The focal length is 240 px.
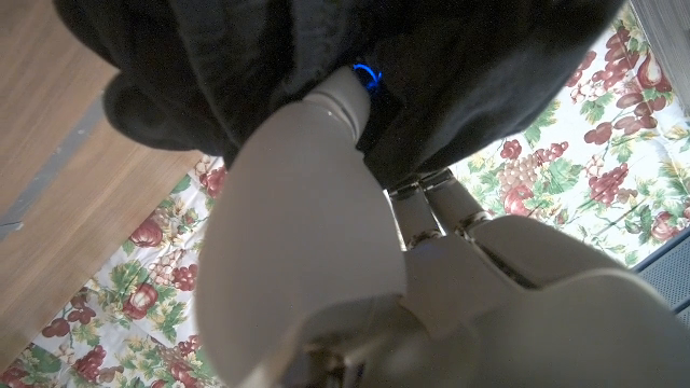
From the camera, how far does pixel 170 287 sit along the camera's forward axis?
21.83 inches

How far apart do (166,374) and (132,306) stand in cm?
20.0

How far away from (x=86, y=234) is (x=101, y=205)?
0.074 m

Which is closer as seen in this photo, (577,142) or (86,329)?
(577,142)

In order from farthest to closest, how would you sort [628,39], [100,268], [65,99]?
[100,268]
[628,39]
[65,99]

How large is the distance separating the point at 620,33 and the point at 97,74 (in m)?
0.772

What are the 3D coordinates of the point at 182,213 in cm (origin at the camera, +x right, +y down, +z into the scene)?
(-35.9, 1.6, 52.4)

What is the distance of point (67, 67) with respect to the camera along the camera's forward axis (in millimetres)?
172

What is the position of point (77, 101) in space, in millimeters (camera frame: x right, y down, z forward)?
(-222, -79, 197)

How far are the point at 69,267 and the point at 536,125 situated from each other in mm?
918

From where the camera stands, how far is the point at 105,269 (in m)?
0.530

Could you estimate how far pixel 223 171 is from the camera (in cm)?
48.9

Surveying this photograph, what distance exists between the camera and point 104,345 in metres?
0.592

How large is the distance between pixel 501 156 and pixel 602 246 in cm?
32.3

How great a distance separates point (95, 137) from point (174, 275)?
40.6 cm

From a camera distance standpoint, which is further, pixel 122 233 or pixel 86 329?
pixel 86 329

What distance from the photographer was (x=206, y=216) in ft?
1.728

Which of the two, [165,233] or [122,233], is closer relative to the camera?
[122,233]

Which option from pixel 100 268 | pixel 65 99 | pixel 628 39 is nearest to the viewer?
pixel 65 99

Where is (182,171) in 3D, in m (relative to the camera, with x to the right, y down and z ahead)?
(-0.321, -0.062, 0.468)

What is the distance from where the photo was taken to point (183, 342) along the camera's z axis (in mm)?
569

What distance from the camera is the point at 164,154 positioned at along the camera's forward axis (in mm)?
363

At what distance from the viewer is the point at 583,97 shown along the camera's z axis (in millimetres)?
484
